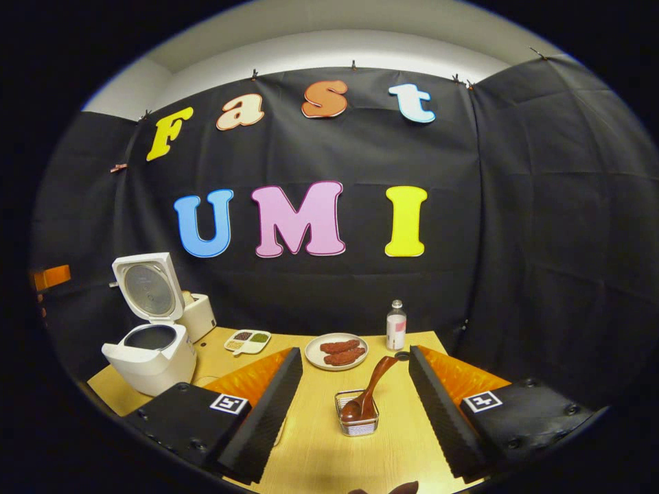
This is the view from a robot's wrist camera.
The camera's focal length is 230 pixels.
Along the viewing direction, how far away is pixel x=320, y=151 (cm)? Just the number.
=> 77.0
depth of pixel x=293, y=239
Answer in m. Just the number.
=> 0.821
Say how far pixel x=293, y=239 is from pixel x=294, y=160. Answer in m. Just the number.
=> 0.346
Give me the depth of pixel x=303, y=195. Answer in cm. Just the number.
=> 79.5
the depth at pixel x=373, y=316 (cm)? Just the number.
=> 83.0
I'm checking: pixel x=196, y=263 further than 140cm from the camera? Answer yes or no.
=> No
